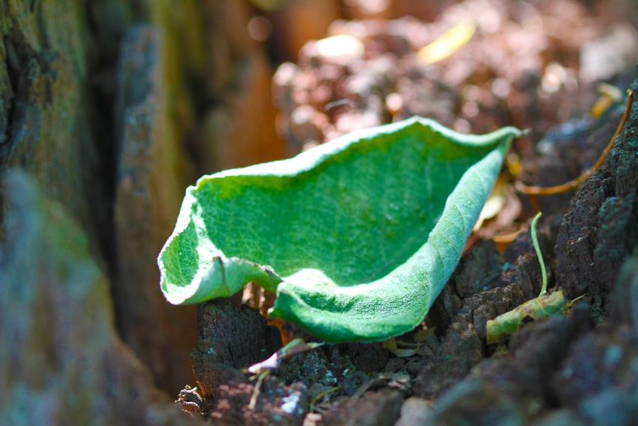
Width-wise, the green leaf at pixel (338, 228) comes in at 3 cm.
